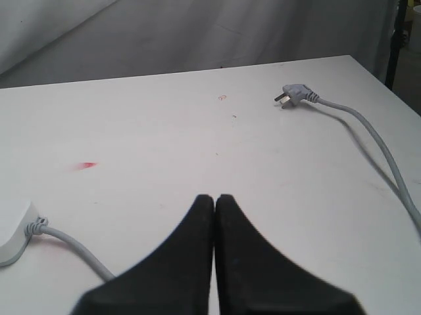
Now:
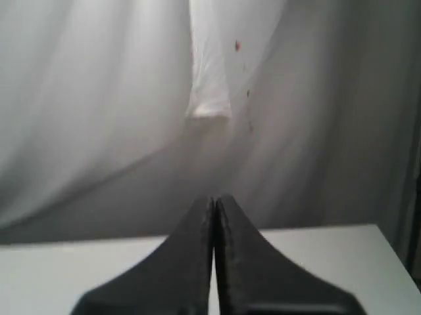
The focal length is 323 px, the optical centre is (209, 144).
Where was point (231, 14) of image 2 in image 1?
out of view
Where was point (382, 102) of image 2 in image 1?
out of view
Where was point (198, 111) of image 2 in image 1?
out of view
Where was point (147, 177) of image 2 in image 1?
[106, 33]
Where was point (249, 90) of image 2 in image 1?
out of view
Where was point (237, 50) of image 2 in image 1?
out of view
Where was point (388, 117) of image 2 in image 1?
out of view
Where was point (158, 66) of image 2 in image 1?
out of view
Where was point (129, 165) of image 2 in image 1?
[85, 16]
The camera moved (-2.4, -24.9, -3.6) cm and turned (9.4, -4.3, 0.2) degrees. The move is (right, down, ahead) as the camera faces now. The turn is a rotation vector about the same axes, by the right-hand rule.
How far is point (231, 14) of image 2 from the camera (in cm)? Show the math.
In image 1: out of view, so can't triangulate
Depth ~ 79.2 cm
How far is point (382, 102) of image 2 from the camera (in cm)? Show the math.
In image 1: out of view, so can't triangulate
Depth ~ 87.0 cm
